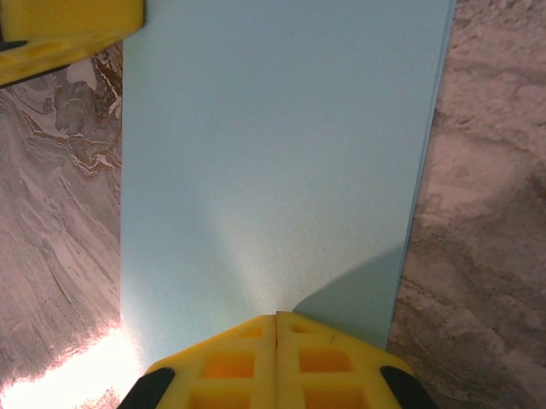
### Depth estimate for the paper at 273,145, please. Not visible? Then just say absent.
8.5cm

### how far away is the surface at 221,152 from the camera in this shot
9.5cm

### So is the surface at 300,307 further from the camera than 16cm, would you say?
no

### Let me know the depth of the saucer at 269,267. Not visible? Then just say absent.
absent

